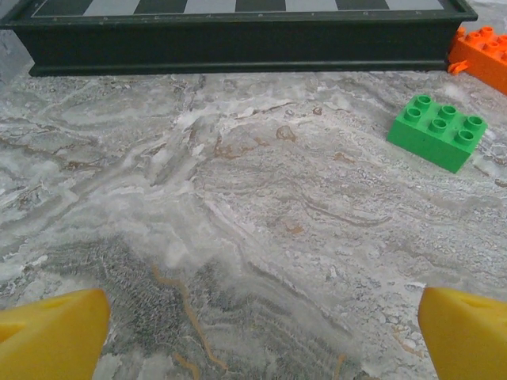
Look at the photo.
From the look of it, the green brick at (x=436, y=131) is 0.189 m from the camera.
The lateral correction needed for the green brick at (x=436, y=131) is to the right.
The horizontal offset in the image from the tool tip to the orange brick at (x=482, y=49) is 0.172 m to the right.
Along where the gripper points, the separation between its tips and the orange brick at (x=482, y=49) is 0.198 m.
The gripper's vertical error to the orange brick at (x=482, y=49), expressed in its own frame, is 0.068 m up.
